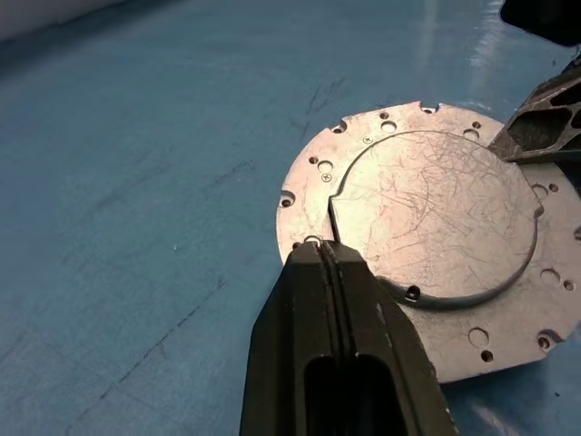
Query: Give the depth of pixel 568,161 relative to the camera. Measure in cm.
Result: roughly 11.5 centimetres
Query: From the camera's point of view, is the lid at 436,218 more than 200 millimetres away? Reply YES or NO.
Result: NO
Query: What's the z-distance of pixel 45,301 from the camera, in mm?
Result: roughly 133 millimetres
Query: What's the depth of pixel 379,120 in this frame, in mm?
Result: roughly 134 millimetres
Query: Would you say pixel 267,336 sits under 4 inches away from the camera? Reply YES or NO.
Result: YES
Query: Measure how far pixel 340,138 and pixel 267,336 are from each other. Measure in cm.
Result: roughly 8.7 centimetres
